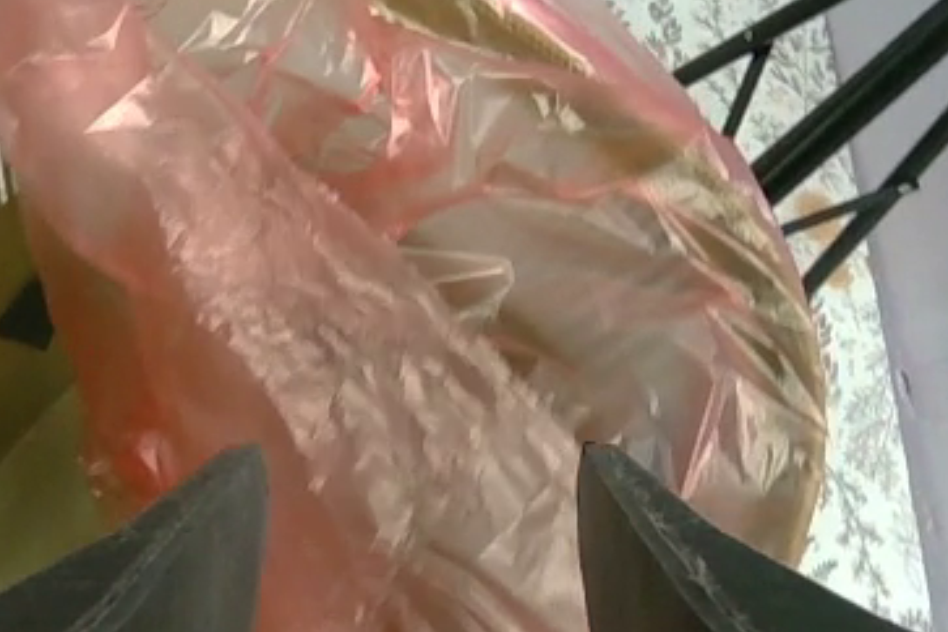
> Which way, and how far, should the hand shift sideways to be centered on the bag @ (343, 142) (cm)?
left by 2.1 centimetres
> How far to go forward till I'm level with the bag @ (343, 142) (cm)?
12.2 centimetres
